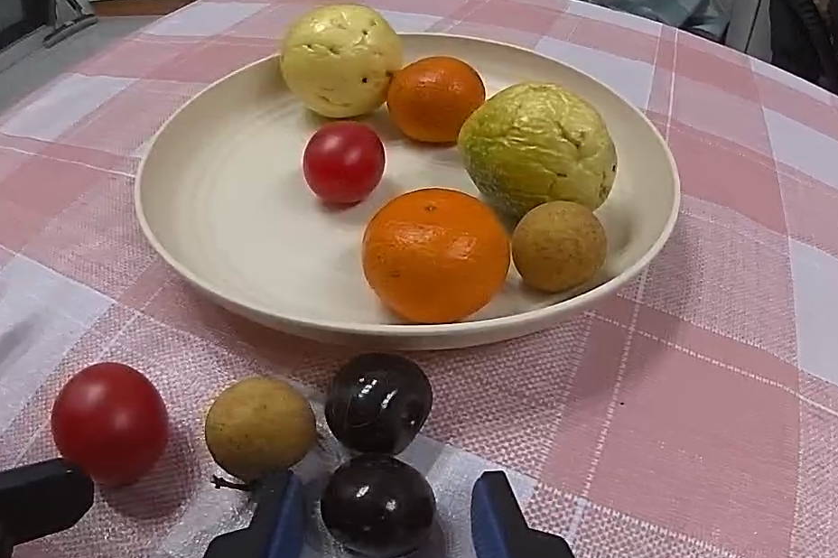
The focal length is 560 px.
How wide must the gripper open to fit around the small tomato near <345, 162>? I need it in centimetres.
Around 2.9 cm
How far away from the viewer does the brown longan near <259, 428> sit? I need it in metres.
Around 0.123 m
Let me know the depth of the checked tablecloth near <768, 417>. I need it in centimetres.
Around 14.0 cm
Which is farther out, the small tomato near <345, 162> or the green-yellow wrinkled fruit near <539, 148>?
The small tomato
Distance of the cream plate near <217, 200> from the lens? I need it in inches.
Around 8.0 in
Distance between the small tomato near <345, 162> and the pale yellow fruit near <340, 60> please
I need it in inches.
Around 2.2 in
